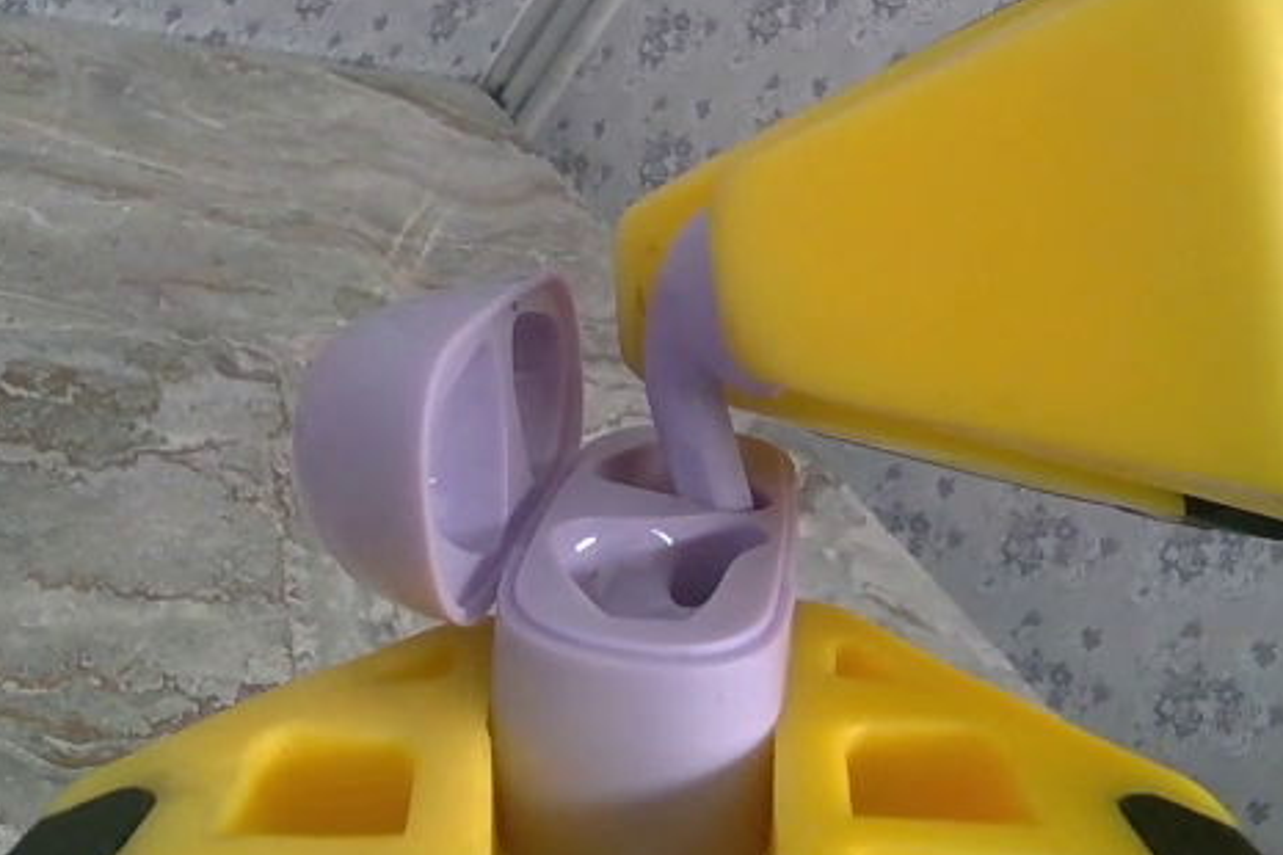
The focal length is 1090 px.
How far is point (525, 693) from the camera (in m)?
0.07
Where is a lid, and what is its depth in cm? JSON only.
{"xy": [440, 417], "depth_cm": 7.5}
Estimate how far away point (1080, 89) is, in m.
0.06
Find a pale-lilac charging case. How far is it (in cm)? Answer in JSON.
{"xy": [456, 478], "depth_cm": 7.8}
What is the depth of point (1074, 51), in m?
0.06
